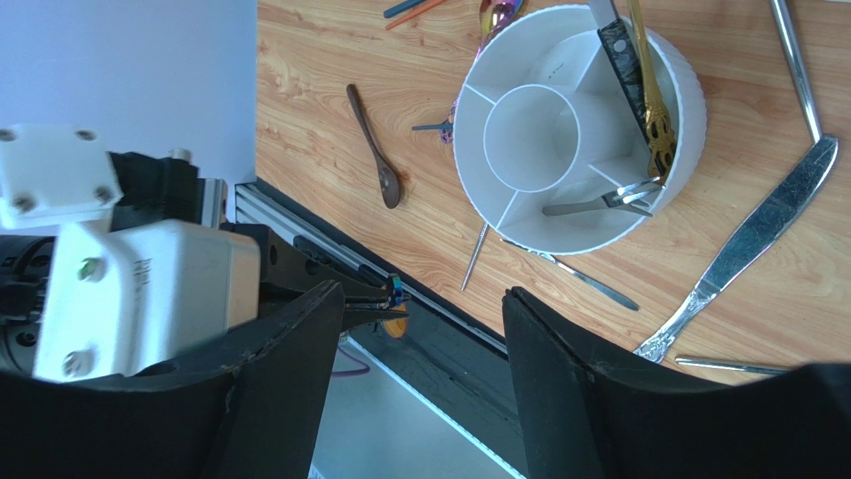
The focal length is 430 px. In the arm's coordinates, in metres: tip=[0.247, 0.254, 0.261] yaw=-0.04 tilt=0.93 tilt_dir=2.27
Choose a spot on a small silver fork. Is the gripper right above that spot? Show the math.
Small silver fork: at (619, 200)
Spot straight below the gripper: (608, 212)
Error right in the picture ≈ 0.015 m
Error up in the picture ≈ 0.013 m
Picture right, in the arm's axes = (cos(yaw), sin(yaw)) = (cos(-0.04), sin(-0.04)) = (0.999, -0.040)
Picture up, in the arm's axes = (-sin(yaw), cos(yaw)) = (0.040, 0.999)
Move = error right × picture right + error up × picture up = 0.015 × (0.999, -0.040) + 0.013 × (0.040, 0.999) = (0.016, 0.012) m
Goal = tip + move = (0.247, 0.254) + (0.016, 0.012) = (0.263, 0.266) m
Distance to move = √(0.016² + 0.012²) = 0.02000 m
Lined up (within 0.02 m)? 0.02000 ≥ 0.02, so no
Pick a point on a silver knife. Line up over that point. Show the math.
Silver knife: at (621, 300)
Spot straight below the gripper: (608, 212)
Error right in the picture ≈ -0.007 m, ignoring height (the point only appears right of the landing spot because of the viewpoint)
Error up in the picture ≈ -0.084 m
Picture right, in the arm's axes = (cos(yaw), sin(yaw)) = (cos(-0.04), sin(-0.04)) = (0.999, -0.040)
Picture up, in the arm's axes = (-sin(yaw), cos(yaw)) = (0.040, 0.999)
Move = error right × picture right + error up × picture up = -0.007 × (0.999, -0.040) + (-0.084) × (0.040, 0.999) = (-0.010, -0.084) m
Goal = tip + move = (0.247, 0.254) + (-0.010, -0.084) = (0.237, 0.170) m
Distance to move = √((-0.010)² + (-0.084)²) = 0.085 m
Lined up before moving (within 0.02 m)? 0.085 ≥ 0.02, so no
